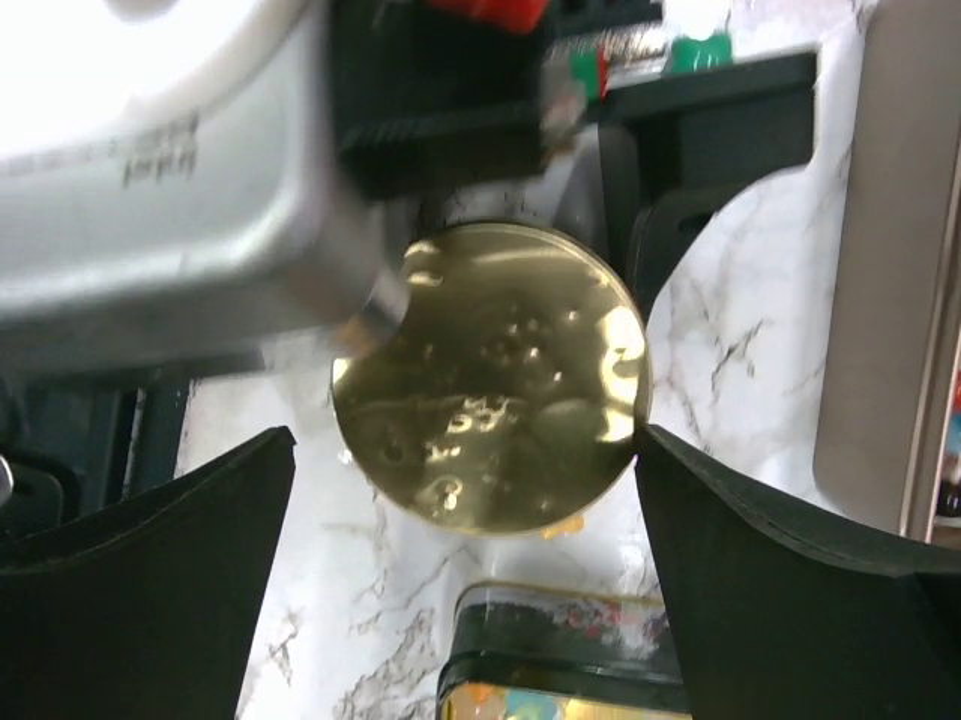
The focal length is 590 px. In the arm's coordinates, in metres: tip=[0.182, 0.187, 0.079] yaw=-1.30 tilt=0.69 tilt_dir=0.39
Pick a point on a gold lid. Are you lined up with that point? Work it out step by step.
Gold lid: pixel (488, 419)
Spot straight below the gripper: (461, 438)
Offset right in the picture: about 0.007 m
Offset up in the picture: about 0.005 m
Picture right, in the arm's axes = (cos(yaw), sin(yaw)) = (cos(-1.30), sin(-1.30)) = (0.267, -0.964)
Picture up, in the arm's axes = (-sin(yaw), cos(yaw)) = (0.964, 0.267)
Move = offset right * picture right + offset up * picture up = 0.007 * (0.267, -0.964) + 0.005 * (0.964, 0.267) = (0.007, -0.005) m
Goal = tip + move = (0.182, 0.187) + (0.007, -0.005) = (0.189, 0.182) m
Length of the move = sqrt(0.007^2 + (-0.005)^2) = 0.009 m
Lined up (within 0.02 m)? 0.009 < 0.02, so yes
